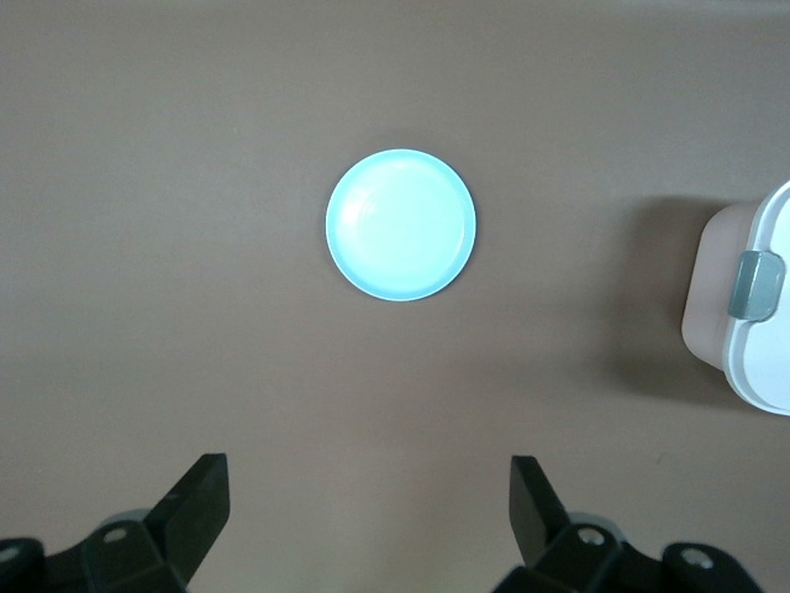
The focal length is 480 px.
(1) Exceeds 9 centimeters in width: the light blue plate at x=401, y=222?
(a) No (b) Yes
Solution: b
